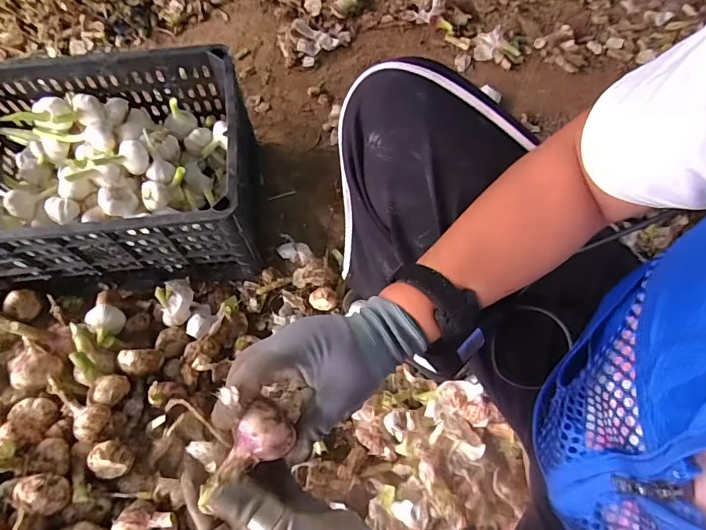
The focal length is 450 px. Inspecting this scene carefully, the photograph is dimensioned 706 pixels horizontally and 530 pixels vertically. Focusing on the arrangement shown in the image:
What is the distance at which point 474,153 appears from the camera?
40.6 centimetres

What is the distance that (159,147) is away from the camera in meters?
0.732

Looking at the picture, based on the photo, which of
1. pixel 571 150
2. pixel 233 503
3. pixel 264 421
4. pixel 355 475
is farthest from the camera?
pixel 355 475

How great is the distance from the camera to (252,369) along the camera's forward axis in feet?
1.000

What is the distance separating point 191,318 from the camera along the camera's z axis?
2.343ft

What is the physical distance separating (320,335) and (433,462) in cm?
39.2

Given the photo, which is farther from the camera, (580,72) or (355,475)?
(580,72)

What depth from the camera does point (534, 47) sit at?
3.386 ft

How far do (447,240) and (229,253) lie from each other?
43.7 cm

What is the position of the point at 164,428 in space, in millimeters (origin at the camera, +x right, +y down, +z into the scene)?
(-260, 227, 602)

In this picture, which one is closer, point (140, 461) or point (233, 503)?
point (233, 503)

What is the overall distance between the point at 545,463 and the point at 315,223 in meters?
0.625

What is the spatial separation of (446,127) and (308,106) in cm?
63.6

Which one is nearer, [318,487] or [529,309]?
[529,309]

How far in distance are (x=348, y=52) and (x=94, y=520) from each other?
3.242 feet

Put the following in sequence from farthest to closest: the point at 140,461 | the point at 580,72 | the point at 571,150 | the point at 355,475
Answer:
the point at 580,72 > the point at 355,475 > the point at 140,461 > the point at 571,150

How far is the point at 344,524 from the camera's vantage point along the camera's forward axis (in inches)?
11.63

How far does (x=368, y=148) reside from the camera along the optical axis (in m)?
0.430

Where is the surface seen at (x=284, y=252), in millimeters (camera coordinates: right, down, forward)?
(-122, -20, 806)

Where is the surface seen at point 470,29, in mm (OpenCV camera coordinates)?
(265, -530, 1061)

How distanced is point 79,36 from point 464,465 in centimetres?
117.0

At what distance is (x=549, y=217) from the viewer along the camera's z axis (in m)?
0.354

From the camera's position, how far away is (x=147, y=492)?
562 millimetres
